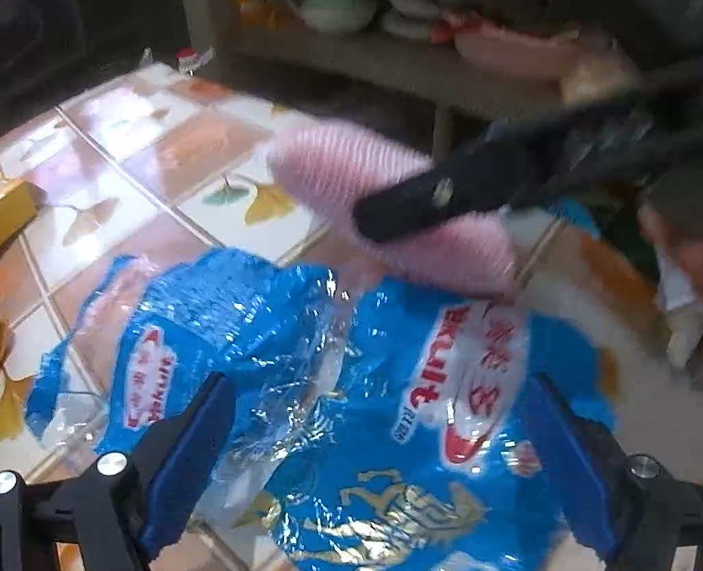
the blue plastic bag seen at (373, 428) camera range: 0.14 m
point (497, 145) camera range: 0.09 m
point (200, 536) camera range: 0.13 m
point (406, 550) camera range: 0.12 m
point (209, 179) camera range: 0.27 m
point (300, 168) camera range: 0.15 m
